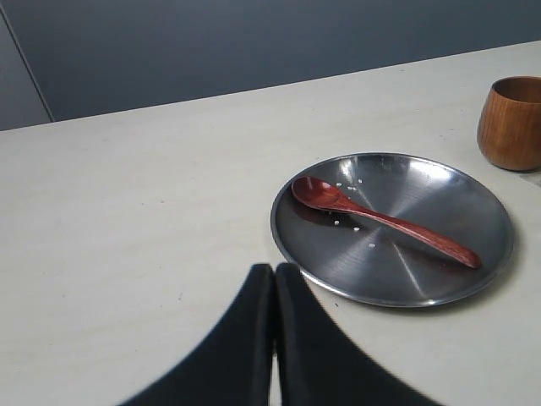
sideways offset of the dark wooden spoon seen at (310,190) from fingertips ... right: 0.039 m
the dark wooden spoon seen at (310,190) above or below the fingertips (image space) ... above
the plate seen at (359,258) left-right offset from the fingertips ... right: 0.073 m
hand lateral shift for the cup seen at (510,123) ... right: 0.223 m
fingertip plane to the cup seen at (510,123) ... 0.286 m
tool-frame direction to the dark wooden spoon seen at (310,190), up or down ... down
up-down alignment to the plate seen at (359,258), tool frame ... down: 0.106 m
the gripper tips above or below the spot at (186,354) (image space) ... above
